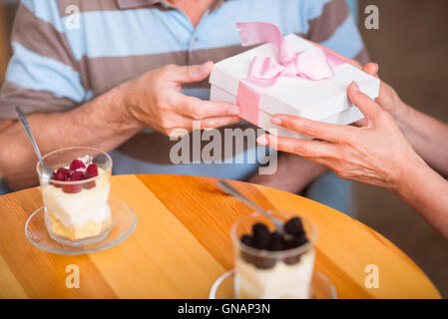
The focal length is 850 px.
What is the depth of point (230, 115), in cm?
100.7
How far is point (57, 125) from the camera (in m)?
1.117
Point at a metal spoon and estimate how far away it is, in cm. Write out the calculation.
Position in the image: (33, 143)
Endpoints: (17, 107), (49, 178)
Apparent size = sqrt((49 - 17)**2 + (178 - 107)**2) = 78 px
Physical size ~ 8.1 cm
Distance = focal length * physical size / apparent size = 850 * 8.1 / 78 = 88.3 cm
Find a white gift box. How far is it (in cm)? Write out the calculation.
Position in the image: (293, 90)
Endpoints: (210, 78), (373, 98)
Apparent size = sqrt((373 - 210)**2 + (98 - 78)**2) = 164 px
Physical size ~ 18.7 cm
Distance = focal length * physical size / apparent size = 850 * 18.7 / 164 = 96.9 cm
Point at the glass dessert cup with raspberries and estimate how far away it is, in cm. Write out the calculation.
Position in the image: (77, 195)
Endpoints: (76, 148), (78, 245)
Apparent size = sqrt((78 - 76)**2 + (245 - 148)**2) = 97 px
Physical size ~ 10.1 cm
Distance = focal length * physical size / apparent size = 850 * 10.1 / 97 = 88.5 cm
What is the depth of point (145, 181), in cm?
98.3
